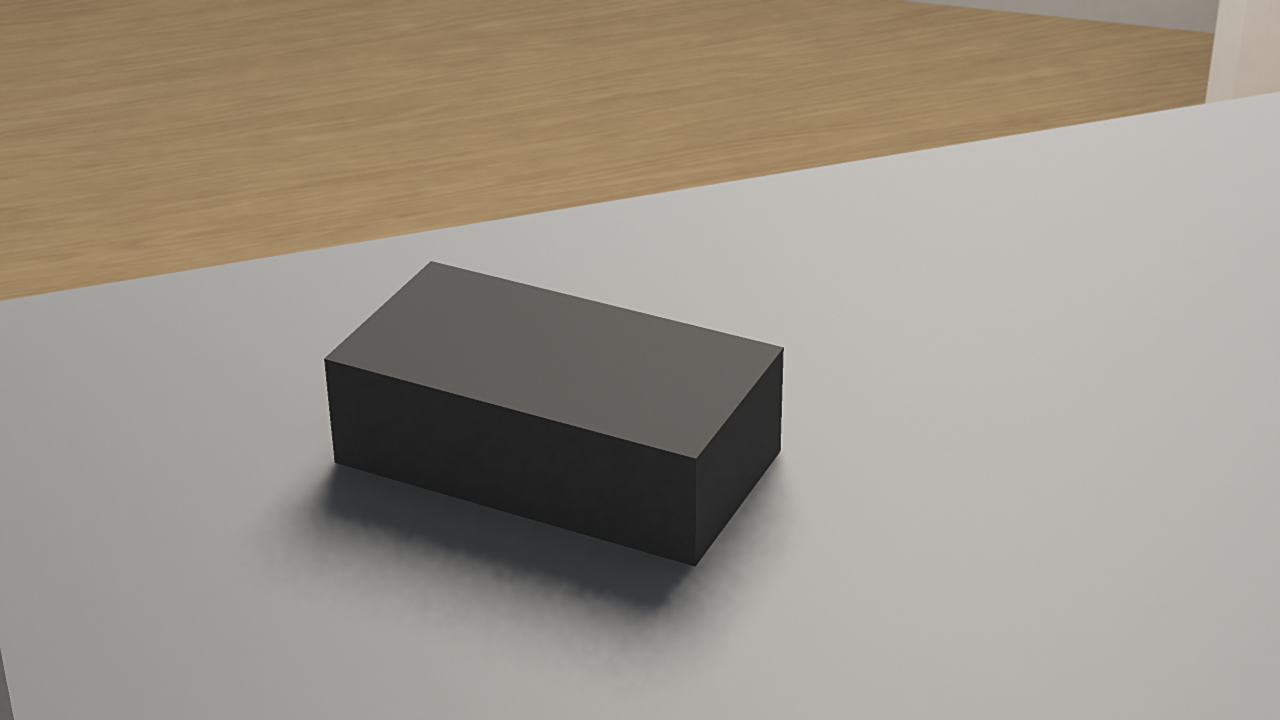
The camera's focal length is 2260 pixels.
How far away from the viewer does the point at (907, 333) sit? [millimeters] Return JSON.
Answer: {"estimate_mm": 442}
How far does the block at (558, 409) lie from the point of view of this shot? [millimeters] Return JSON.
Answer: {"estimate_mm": 381}
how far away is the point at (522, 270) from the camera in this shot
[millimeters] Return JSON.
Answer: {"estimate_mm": 464}
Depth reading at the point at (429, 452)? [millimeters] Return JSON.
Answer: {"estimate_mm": 395}
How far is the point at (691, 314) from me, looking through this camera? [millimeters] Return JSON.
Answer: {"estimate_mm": 449}
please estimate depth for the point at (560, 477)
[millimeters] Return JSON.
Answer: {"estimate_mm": 384}
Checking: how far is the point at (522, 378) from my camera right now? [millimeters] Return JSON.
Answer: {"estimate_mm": 389}
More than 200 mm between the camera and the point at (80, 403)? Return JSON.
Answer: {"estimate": true}
